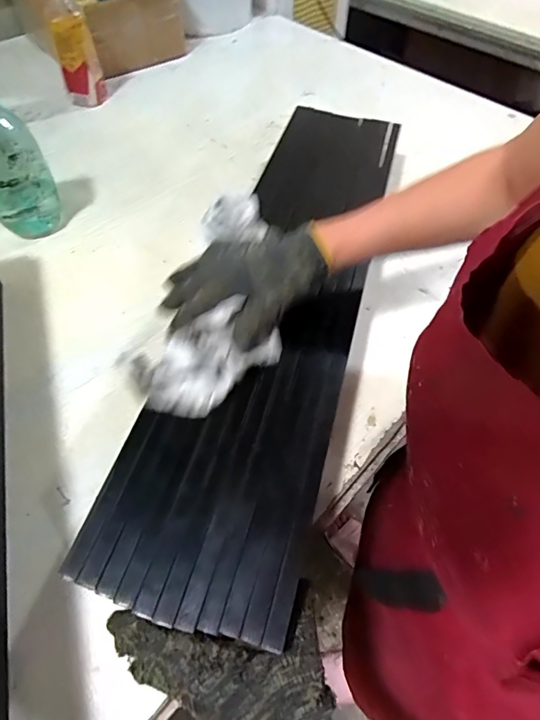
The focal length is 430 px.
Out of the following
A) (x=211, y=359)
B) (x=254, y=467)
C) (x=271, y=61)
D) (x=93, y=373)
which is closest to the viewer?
(x=254, y=467)

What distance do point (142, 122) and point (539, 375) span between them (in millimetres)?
842

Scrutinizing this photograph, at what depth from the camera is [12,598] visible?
365 mm

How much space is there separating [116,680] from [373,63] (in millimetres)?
1229

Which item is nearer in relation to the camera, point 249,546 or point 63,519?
point 249,546

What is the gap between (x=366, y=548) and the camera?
0.576 metres

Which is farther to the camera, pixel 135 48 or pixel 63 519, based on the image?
pixel 135 48

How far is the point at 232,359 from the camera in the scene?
1.299ft

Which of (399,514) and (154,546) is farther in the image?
(399,514)

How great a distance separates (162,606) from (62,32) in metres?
0.884

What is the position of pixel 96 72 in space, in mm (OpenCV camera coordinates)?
(-328, -543, 814)

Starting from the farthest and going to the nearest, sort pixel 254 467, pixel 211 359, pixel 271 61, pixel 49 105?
pixel 271 61 > pixel 49 105 > pixel 211 359 > pixel 254 467

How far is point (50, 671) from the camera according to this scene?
343 millimetres

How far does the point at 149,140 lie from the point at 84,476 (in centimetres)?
62.2

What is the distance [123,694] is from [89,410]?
0.259m

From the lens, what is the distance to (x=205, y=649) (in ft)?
0.981

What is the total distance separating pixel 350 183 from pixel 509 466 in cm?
53.2

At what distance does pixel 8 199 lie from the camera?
0.584 meters

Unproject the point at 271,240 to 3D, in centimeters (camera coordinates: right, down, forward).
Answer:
(0.1, -11.6, 41.8)

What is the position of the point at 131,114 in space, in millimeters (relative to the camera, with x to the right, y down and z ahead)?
(-268, -473, 830)

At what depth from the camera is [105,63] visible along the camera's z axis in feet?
2.834

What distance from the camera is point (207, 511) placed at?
13.41 inches

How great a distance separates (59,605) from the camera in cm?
36.8
